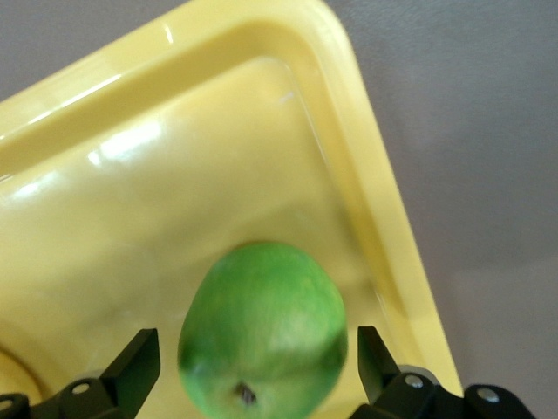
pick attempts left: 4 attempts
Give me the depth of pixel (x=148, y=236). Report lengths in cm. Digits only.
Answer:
18.7
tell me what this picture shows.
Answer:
a green fruit sits in a shiny yellow tray, with the black fingers of a gripper on either side of it.
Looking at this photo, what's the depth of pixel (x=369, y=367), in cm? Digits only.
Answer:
12.9
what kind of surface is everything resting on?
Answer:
it's all on a plain grey surface.
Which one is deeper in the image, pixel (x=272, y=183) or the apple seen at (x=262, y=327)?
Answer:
pixel (x=272, y=183)
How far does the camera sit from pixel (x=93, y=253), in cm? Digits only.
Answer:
19.3
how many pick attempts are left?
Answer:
there are 4 attempts left.
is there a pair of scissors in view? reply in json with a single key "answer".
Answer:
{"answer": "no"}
